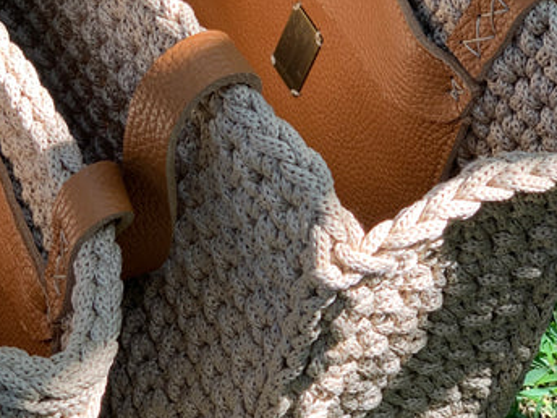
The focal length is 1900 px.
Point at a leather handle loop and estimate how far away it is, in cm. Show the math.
Pixel: (162, 138)
Edges: (123, 274), (204, 31)
Apparent size = √((204 − 123)² + (274 − 31)²) = 256 px
Actual size ≈ 12.0 cm
Depth = focal length × actual size / apparent size = 1900 × 12.0 / 256 = 89.1 cm
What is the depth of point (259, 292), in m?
0.90
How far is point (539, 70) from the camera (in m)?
0.92
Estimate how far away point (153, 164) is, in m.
0.90
